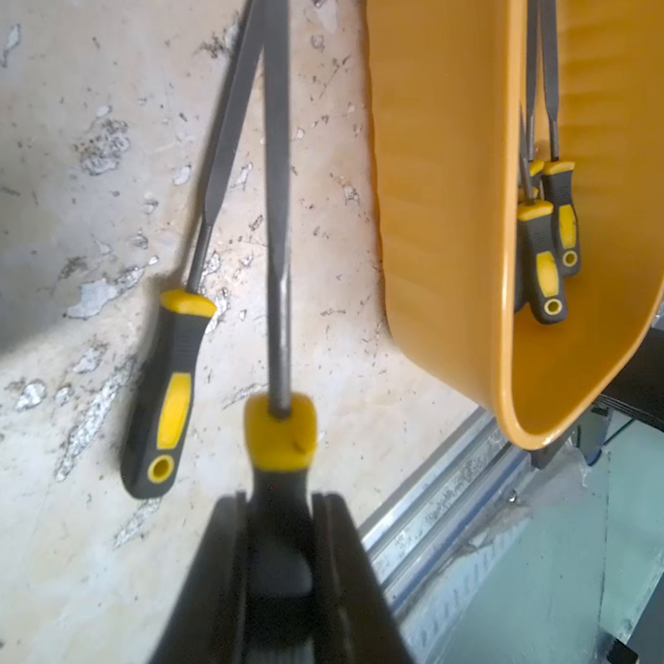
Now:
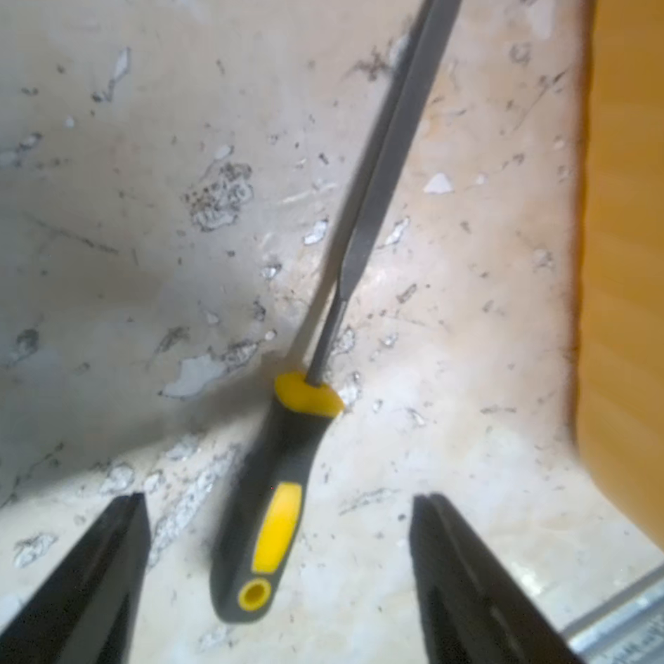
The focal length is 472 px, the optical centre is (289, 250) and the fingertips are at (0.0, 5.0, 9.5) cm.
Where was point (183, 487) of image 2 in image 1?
[90, 397]
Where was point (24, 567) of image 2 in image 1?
out of view
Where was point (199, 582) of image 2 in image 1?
[111, 482]
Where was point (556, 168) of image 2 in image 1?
[352, 126]
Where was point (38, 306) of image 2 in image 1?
out of view
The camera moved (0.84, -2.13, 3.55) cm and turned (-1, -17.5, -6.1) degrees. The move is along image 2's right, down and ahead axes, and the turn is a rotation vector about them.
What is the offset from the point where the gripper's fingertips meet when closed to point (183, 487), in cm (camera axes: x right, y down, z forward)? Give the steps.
Match in image 1: (90, 397)
Lens distortion: small
Without the rotation = (90, 397) rotated by (1, 17.5, 6.1) degrees = (233, 364)
Disparity in y = 364 - 487 = -123 px
Pixels from centre = 364 - 250 = 114 px
Depth = (focal length * move down - pixels from centre * move ahead) / disparity = (472 * (-2.13) - 114 * 3.55) / (-123) = (-1005.36 - 404.7) / (-123) = -1410.06 / (-123) = 11.5 cm
Right of the camera ~ -2.6 cm
Down from the camera ~ 5.4 cm
From the fingertips = (right, down, depth) - fingertips = (-2.6, 5.4, 11.5) - (0.0, 5.0, 9.5) = (-2.6, 0.4, 2.0) cm
Would the fingertips close on that exact spot? no
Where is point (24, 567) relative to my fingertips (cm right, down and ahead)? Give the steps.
Match in image 1: out of view, so can't triangulate
Estimated depth ~ 11.0 cm
Right of the camera ~ -6.2 cm
Down from the camera ~ 6.9 cm
From the fingertips = (right, down, depth) - fingertips = (-6.2, 6.9, 11.0) - (0.0, 5.0, 9.5) = (-6.2, 1.9, 1.5) cm
Would the fingertips close on that exact spot? no
